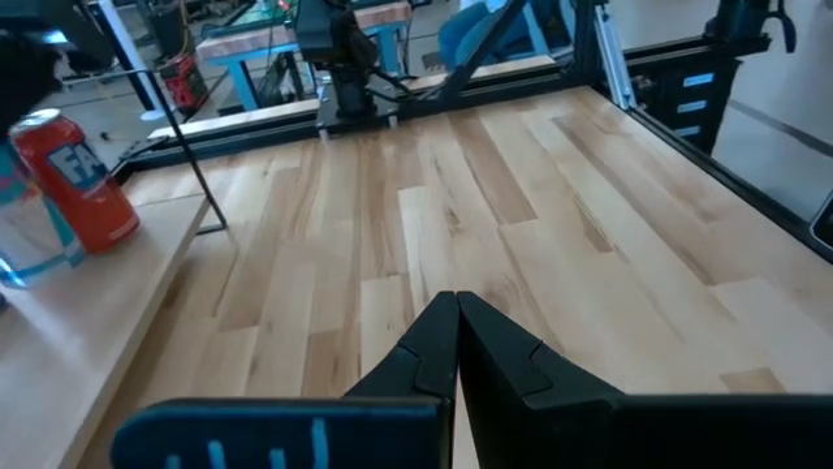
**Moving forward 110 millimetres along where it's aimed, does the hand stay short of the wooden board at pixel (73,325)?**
yes

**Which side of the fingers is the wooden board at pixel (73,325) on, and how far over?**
278 millimetres to the left

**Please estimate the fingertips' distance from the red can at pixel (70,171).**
396 millimetres

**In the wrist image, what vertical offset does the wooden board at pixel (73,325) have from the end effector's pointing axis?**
118 millimetres down

